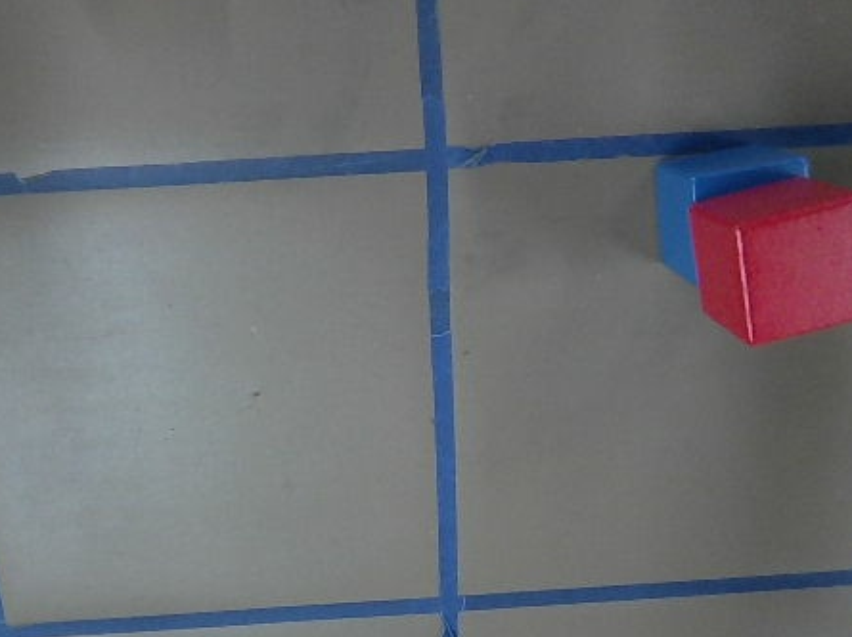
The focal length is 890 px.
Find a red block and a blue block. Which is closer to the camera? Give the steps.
Red block: at (782, 247), depth: about 32.5 cm
Blue block: at (697, 178), depth: about 36.3 cm
Depths: 32.5 < 36.3
Closer to the camera: red block
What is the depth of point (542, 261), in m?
0.421
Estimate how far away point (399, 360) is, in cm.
43.6
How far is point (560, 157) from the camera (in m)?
0.405
